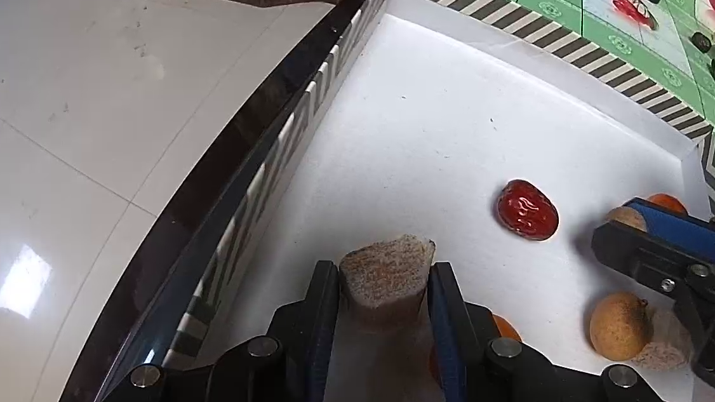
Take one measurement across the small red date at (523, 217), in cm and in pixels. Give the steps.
Actual span ≈ 2.0 cm
Opposite edges: (514, 232), (541, 191)
Apparent span = √((541 − 514)² + (232 − 191)²) = 49 px
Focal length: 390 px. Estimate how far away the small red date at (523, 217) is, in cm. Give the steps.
Distance from the camera = focal length × actual span / apparent span = 390 × 2.0 / 49 = 15.9 cm
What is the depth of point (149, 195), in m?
0.967
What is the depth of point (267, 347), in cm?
7.7
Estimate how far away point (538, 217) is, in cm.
14.7
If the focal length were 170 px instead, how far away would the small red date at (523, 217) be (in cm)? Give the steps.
Distance from the camera = focal length × actual span / apparent span = 170 × 2.0 / 49 = 6.9 cm
